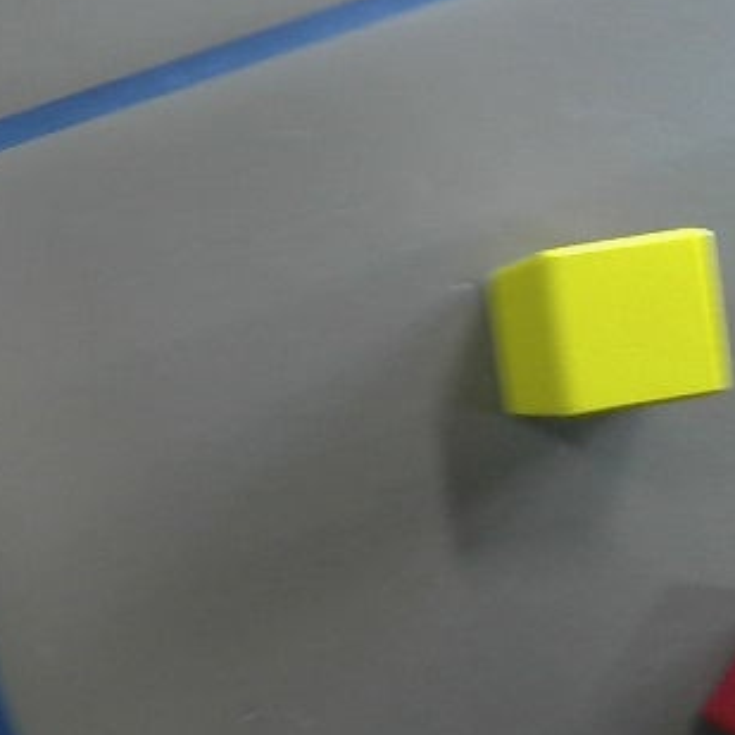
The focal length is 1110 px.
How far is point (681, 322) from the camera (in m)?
0.32
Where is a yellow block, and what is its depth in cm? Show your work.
Location: (605, 327)
Endpoints: (496, 342), (721, 307)
Size in the image = √((721 − 496)² + (342 − 307)²) = 228 px
Real size ≈ 6.7 cm
Distance = focal length × real size ÷ size in the image = 1110 × 6.7 ÷ 228 = 32.6 cm
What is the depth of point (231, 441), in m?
0.36
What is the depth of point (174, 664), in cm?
35.3
